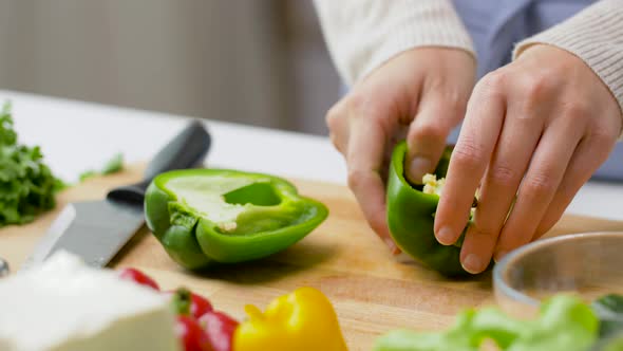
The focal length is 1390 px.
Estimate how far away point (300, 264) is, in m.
0.773
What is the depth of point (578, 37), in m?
0.726
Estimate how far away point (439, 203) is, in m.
0.709
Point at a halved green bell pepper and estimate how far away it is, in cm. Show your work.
Location: (227, 216)
Edges: (145, 211), (326, 216)
Size in pixels = √((326 - 145)² + (216 - 211)²) = 181 px
Physical size ≈ 10.0 cm
Distance from the camera = focal length × physical size / size in pixels = 1390 × 10.0 / 181 = 76.8 cm
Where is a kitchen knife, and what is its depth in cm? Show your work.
Location: (117, 207)
Edges: (20, 269), (208, 133)
Size in pixels = √((208 - 20)² + (269 - 133)²) = 232 px
Physical size ≈ 13.5 cm
Distance from the camera = focal length × physical size / size in pixels = 1390 × 13.5 / 232 = 80.9 cm
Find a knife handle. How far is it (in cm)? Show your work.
Location: (168, 161)
Edges: (114, 200), (207, 131)
Size in pixels = √((207 - 114)² + (200 - 131)²) = 116 px
Physical size ≈ 7.3 cm
Distance from the camera = focal length × physical size / size in pixels = 1390 × 7.3 / 116 = 87.5 cm
